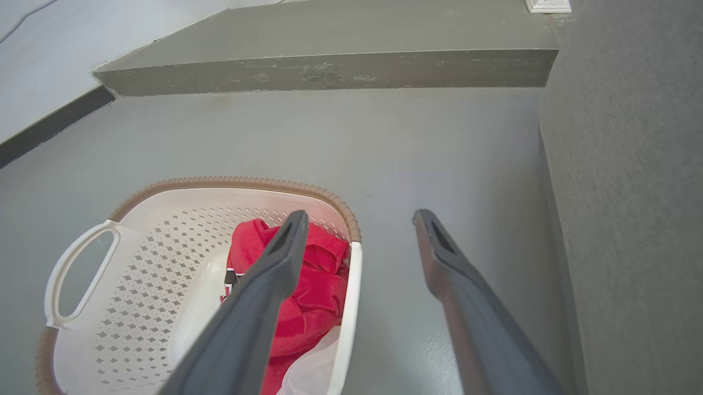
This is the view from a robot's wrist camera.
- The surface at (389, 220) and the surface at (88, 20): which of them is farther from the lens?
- the surface at (88, 20)
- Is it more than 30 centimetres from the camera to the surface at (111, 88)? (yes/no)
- yes
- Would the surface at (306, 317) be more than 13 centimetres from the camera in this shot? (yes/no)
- yes
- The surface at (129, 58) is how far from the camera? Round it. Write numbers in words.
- sixty-seven centimetres
